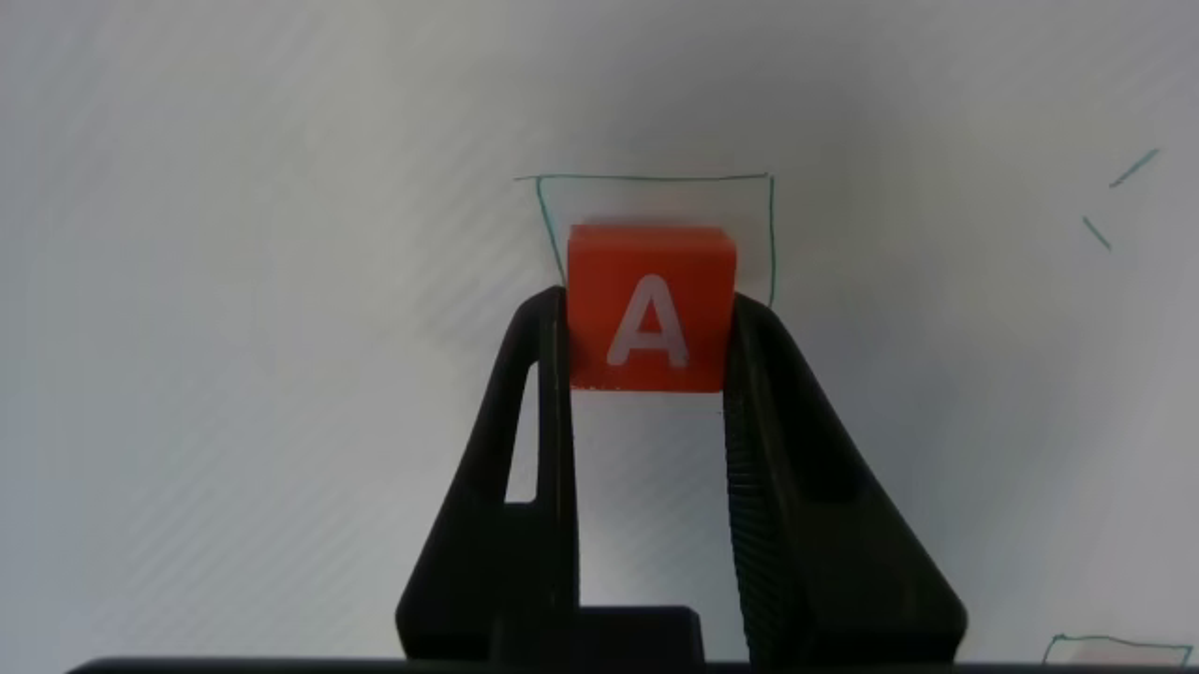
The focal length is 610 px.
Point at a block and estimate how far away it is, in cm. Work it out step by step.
Pixel: (651, 270)
Endpoints: (568, 307), (731, 307)
Size in the image = 731 - 568 = 163 px
Physical size ≈ 3.0 cm
Depth = focal length × physical size / size in the image = 610 × 3.0 / 163 = 11.2 cm
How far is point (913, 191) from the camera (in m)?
0.12
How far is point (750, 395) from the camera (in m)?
0.10
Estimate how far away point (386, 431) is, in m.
0.15
